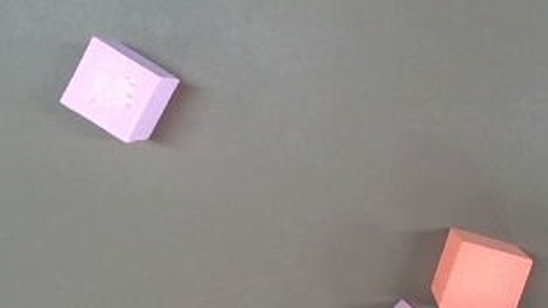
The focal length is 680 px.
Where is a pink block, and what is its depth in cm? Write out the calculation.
Location: (119, 90)
Edges: (77, 68), (160, 113)
Size in pixels = sqrt((160 - 77)^2 + (113 - 68)^2) = 94 px
Actual size ≈ 7.2 cm
Distance = focal length * actual size / size in pixels = 680 * 7.2 / 94 = 52.1 cm
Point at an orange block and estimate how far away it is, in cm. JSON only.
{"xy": [482, 273], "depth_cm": 55.6}
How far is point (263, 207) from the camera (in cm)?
61.2
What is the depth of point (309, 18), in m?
0.577
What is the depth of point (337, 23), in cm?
57.7
